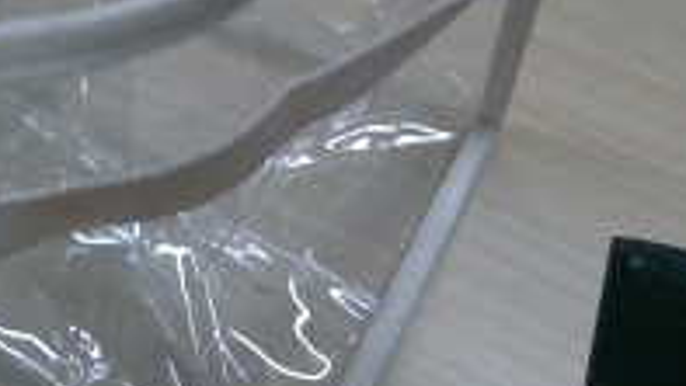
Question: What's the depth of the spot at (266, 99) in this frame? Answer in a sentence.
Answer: The distance from the camera to the spot at (266, 99) is 33.2 centimeters.

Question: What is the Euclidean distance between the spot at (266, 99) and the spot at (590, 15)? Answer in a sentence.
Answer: The direct distance between the spot at (266, 99) and the spot at (590, 15) works out to 16.2 centimeters.

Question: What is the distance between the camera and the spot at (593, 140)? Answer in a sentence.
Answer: The distance between the lens and the spot at (593, 140) is 34.5 centimeters.

